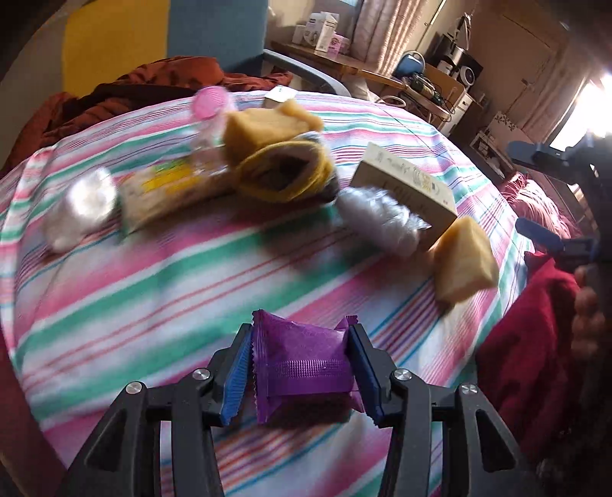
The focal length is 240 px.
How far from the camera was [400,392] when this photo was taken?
0.070m

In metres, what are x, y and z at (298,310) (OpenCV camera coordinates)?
(-0.001, 0.026, 0.142)

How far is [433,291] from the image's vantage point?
0.589 ft

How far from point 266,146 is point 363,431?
201 millimetres

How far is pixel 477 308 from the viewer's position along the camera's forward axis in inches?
7.27

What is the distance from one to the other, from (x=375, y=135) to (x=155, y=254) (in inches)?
14.00

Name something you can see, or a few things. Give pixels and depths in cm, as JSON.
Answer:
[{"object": "striped cloth", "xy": [153, 290], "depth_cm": 12.2}, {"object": "purple packet", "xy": [305, 367], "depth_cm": 9.9}]

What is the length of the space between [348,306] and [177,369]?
11.2cm

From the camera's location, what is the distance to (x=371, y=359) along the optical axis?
3.44 inches

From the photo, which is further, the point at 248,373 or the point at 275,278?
the point at 275,278

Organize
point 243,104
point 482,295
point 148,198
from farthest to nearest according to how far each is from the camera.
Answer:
1. point 243,104
2. point 482,295
3. point 148,198

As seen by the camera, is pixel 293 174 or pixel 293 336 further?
pixel 293 174

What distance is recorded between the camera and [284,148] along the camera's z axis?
0.143 metres

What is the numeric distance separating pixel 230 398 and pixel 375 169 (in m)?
0.179

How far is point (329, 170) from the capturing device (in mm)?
154

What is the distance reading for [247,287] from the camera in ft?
0.465

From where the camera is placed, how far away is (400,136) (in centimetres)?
36.2

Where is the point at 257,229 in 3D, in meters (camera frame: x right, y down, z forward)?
(-0.031, -0.027, 0.167)
